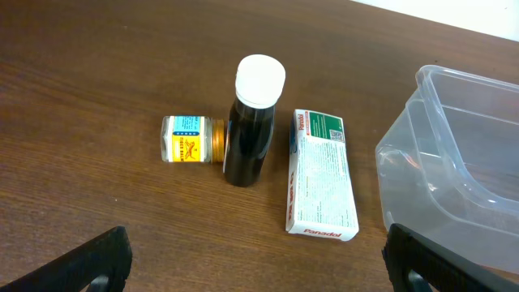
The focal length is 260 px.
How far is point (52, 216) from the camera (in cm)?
19.2
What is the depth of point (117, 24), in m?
0.348
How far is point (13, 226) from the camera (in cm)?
18.4
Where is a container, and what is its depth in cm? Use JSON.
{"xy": [448, 147], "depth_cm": 17.2}
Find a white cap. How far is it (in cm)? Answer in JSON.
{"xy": [260, 75], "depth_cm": 16.1}
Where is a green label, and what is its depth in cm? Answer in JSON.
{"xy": [327, 129], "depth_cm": 25.6}
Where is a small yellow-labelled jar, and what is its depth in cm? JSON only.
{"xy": [191, 134], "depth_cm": 21.1}
